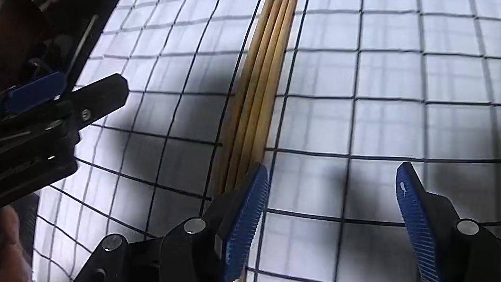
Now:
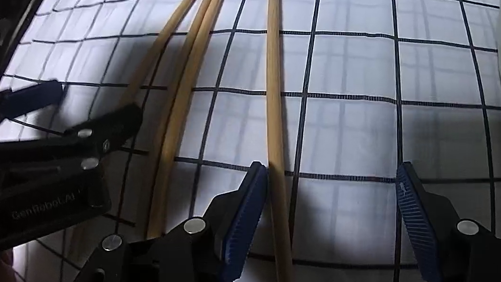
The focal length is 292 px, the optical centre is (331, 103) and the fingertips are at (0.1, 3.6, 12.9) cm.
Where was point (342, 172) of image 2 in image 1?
[383, 156]
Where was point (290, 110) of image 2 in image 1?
[343, 110]
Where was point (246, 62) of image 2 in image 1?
[307, 75]
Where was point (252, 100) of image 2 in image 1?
[314, 103]
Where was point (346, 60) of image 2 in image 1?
[384, 72]
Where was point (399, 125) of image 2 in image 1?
[426, 121]
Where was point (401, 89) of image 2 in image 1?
[427, 93]
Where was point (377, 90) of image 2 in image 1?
[409, 94]
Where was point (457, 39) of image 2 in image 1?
[472, 51]
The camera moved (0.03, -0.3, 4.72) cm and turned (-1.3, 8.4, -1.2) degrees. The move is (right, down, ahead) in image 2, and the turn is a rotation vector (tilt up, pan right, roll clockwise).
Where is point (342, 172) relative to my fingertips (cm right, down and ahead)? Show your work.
Same point in image 1: (383, 156)
Lens distortion: small
Corrected for the turn = (383, 156) rotated by (1.3, -8.4, 1.2) degrees = (339, 149)
Parallax in y = 149 - 172 = -23 px
Pixels from centre = 149 - 103 = 46 px
Depth = (focal length * move down - pixels from centre * move ahead) / parallax = (292 * (-0.3) - 46 * 4.72) / (-23) = (-87.6 - 217.12) / (-23) = -304.72 / (-23) = 13.2 cm
Right of the camera = (x - centre x) * depth / focal length = (342 - 331) * 13.2 / 292 = 0.5 cm
Down from the camera = (y - centre y) * depth / focal length = (172 - 103) * 13.2 / 292 = 3.1 cm
From the fingertips = (right, down, depth) - fingertips = (0.5, 3.1, 13.2) - (0.1, 3.6, 12.9) = (0.4, -0.5, 0.3) cm
Between the fingers? yes
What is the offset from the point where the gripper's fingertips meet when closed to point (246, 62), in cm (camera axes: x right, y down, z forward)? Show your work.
Same point in image 1: (307, 75)
Lens distortion: too large to triangulate
Estimated depth ≈ 15.1 cm
Right of the camera = (x - centre x) * depth / focal length = (246 - 331) * 15.1 / 292 = -4.4 cm
Down from the camera = (y - centre y) * depth / focal length = (62 - 103) * 15.1 / 292 = -2.1 cm
From the fingertips = (right, down, depth) - fingertips = (-4.4, -2.1, 15.1) - (0.1, 3.6, 12.9) = (-4.5, -5.7, 2.2) cm
Between the fingers? no
